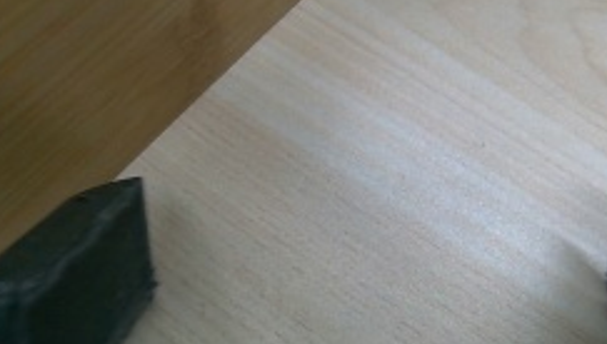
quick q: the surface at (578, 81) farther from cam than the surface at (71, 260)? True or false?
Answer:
true
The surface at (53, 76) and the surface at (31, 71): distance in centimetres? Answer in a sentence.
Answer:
The surface at (53, 76) and the surface at (31, 71) sit about 0.4 centimeters from each other.
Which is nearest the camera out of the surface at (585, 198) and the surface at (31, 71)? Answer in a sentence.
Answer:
When the surface at (585, 198) and the surface at (31, 71) are compared by distance to the camera, the closer is the surface at (31, 71).
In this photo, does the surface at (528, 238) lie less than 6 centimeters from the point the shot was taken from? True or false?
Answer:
false
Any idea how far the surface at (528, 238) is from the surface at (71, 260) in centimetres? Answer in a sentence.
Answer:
The real-world distance between the surface at (528, 238) and the surface at (71, 260) is approximately 8.0 centimeters.
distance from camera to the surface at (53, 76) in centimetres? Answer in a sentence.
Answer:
Along the camera's viewing axis, the surface at (53, 76) is 8.6 centimeters out.
